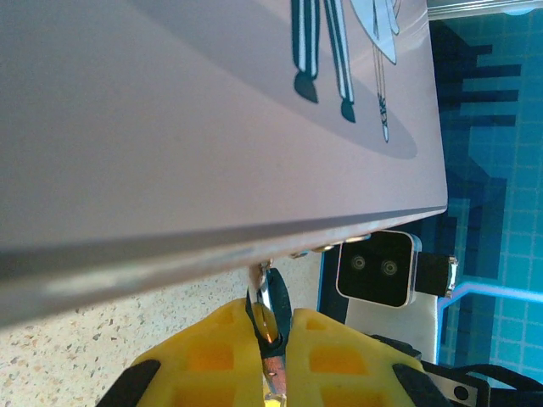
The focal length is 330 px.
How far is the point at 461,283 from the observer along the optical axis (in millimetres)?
580

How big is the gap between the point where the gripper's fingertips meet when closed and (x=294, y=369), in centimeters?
3.3

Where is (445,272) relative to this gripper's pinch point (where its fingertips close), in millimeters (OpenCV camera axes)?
(93, 3, 85)

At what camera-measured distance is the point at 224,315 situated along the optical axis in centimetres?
8.2

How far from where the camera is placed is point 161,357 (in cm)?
6.4

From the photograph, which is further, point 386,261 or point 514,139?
point 514,139

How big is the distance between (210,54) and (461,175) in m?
0.630

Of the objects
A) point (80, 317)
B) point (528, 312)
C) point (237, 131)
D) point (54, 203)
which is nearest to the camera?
point (54, 203)

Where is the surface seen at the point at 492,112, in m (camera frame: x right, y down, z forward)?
(0.385, -0.158, 0.569)

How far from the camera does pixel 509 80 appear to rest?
1.840ft

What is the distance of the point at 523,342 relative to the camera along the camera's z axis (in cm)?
54.4

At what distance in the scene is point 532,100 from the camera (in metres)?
0.548

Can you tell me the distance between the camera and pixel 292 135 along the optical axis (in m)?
0.082

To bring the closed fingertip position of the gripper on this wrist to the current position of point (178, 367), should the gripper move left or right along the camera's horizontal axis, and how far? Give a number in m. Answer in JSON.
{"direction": "left", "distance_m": 0.018}

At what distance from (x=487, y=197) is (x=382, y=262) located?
495 millimetres

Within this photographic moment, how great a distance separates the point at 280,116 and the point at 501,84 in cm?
65.3

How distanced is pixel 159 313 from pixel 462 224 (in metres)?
0.556

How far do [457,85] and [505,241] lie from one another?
287 millimetres

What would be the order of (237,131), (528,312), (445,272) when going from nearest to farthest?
(237,131)
(445,272)
(528,312)

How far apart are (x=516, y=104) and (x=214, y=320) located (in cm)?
67.2

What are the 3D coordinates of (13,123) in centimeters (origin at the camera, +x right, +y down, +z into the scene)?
(-2.9, -0.9, 3.7)

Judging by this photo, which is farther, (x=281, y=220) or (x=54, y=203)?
(x=281, y=220)

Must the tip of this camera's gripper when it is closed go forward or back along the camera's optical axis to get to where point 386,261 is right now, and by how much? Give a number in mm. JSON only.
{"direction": "forward", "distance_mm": 94}

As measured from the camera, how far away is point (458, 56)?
59.0cm

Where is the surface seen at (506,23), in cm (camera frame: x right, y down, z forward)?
(40.5, -31.0, 56.4)

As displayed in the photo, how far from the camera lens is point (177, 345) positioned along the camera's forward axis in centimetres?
6.8

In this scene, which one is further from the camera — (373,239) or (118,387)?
(373,239)
